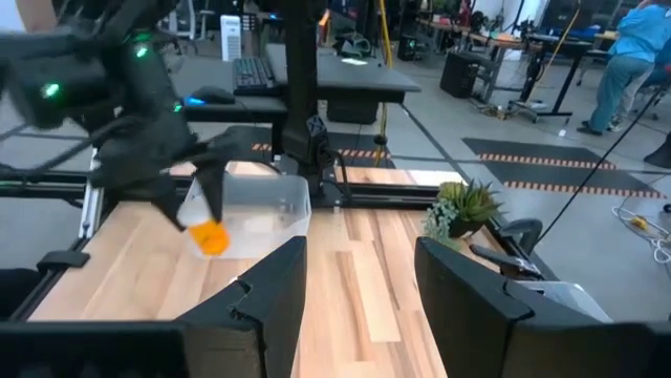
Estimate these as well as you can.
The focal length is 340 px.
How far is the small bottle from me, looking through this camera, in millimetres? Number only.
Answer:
407
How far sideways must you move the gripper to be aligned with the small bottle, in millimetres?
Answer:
left 161
